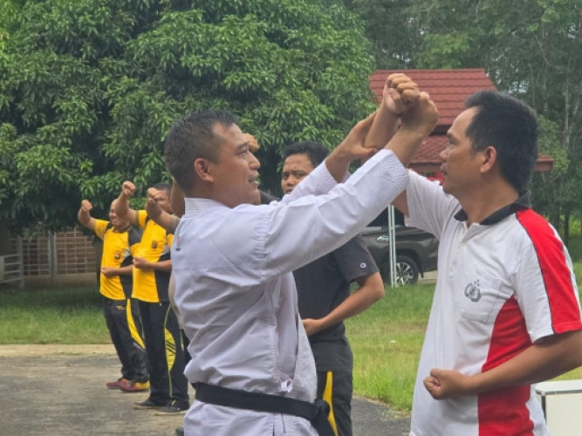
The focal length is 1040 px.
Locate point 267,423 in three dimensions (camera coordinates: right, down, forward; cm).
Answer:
(-7, 61, 309)

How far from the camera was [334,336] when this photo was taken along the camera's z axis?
4945mm

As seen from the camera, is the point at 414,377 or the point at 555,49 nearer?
the point at 414,377

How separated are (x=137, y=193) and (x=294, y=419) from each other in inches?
536

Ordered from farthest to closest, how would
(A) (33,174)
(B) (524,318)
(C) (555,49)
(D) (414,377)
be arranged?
(C) (555,49)
(A) (33,174)
(D) (414,377)
(B) (524,318)

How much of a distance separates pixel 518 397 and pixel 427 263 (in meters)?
19.1

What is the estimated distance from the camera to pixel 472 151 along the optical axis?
3220mm

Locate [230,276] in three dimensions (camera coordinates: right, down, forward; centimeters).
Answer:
(-18, 17, 305)

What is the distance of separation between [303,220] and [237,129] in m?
0.53

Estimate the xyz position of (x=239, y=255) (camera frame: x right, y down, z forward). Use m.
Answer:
(-0.15, 0.11, 3.02)

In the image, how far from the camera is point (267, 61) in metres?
17.2

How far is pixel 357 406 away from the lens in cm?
887

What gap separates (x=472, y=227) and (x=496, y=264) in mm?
190

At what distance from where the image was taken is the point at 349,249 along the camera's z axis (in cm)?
497

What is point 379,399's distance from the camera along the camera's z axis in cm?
913

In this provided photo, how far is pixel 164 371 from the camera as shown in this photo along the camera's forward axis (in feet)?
29.7

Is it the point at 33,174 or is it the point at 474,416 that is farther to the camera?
the point at 33,174

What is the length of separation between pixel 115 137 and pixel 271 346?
14.2 meters

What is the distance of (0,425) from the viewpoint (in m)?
8.59

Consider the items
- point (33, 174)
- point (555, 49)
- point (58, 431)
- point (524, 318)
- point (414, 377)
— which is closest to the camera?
point (524, 318)

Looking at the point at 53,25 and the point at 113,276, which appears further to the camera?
the point at 53,25

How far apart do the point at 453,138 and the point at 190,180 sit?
33.1 inches

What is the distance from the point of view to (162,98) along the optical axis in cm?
1680
